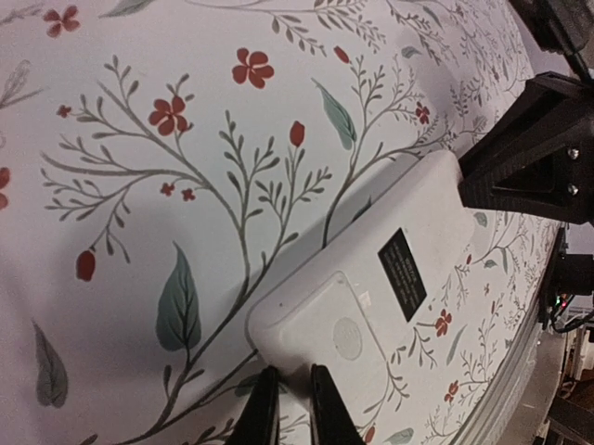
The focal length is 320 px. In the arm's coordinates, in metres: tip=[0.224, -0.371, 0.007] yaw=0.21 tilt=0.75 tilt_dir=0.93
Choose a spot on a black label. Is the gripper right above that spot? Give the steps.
Black label: pixel (394, 255)
Where the gripper would land: (295, 381)
Gap right in the image ≈ 0.042 m
Gap up in the image ≈ 0.039 m
Image right, in the arm's axes = (cos(yaw), sin(yaw)) = (cos(0.21), sin(0.21)) = (0.978, 0.208)
Image up, in the arm's axes = (-sin(yaw), cos(yaw)) = (-0.208, 0.978)
Move = gap right × image right + gap up × image up = 0.042 × (0.978, 0.208) + 0.039 × (-0.208, 0.978) = (0.033, 0.047) m
Goal = tip + move = (0.224, -0.371) + (0.033, 0.047) = (0.257, -0.324) m
Length of the move = √(0.033² + 0.047²) = 0.057 m
Lined up (within 0.02 m)? 0.057 ≥ 0.02, so no
